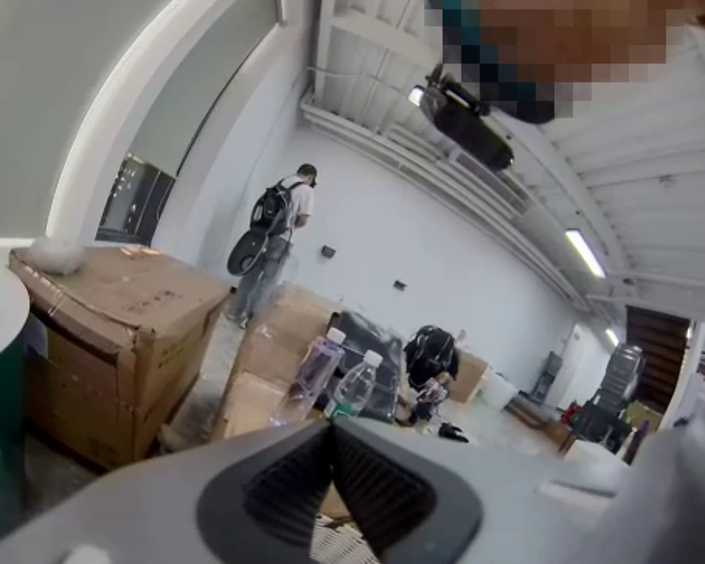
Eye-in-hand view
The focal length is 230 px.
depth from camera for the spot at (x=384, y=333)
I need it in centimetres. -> 71
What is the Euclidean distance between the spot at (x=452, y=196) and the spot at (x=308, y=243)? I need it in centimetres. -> 206
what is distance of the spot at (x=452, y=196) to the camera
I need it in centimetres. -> 309
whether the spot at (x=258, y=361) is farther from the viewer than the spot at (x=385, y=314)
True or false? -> False.
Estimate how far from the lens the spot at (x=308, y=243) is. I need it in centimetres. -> 289
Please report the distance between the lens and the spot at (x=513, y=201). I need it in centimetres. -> 266
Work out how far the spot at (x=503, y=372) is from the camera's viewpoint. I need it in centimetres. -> 369
